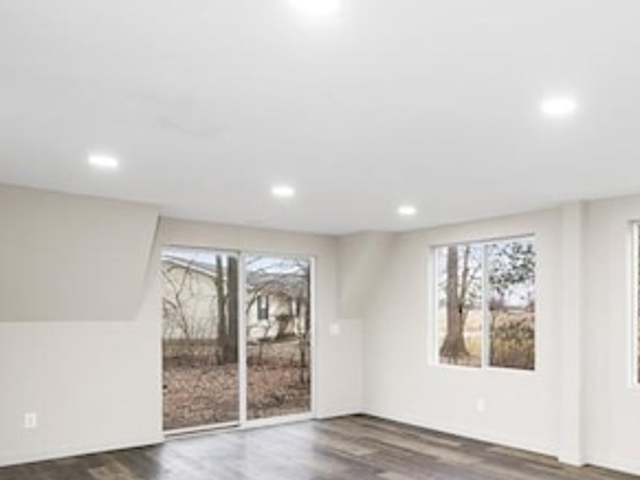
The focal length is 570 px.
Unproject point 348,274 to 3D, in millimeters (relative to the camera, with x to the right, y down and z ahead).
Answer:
(412, 446, 7175)

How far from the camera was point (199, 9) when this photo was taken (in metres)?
2.08

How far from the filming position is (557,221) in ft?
16.2

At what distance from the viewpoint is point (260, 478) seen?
4.55 meters

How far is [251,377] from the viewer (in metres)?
6.73

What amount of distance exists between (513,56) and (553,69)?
0.68ft

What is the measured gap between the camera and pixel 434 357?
6.29 meters

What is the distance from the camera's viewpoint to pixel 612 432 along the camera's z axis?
4.18 m

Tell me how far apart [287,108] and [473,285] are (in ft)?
12.1

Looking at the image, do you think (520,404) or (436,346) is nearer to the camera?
(520,404)

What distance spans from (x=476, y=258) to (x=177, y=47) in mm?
4312

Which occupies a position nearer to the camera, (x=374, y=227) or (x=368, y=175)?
(x=368, y=175)

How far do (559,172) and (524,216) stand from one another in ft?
5.28

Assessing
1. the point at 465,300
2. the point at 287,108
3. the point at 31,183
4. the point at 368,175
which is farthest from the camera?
the point at 465,300

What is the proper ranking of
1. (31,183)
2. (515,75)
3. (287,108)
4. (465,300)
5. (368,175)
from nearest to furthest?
1. (515,75)
2. (287,108)
3. (368,175)
4. (31,183)
5. (465,300)

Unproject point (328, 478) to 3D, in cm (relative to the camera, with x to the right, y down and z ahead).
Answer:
(9, 191, 444)

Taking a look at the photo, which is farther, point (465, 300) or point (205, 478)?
point (465, 300)

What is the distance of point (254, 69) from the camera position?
2.50 m

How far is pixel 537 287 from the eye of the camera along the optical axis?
505 centimetres

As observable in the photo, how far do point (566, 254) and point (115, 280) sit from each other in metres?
4.09

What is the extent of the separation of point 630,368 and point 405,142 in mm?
2696

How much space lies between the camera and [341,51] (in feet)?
7.36

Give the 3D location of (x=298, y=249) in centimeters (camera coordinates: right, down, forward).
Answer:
(-19, 15, 707)
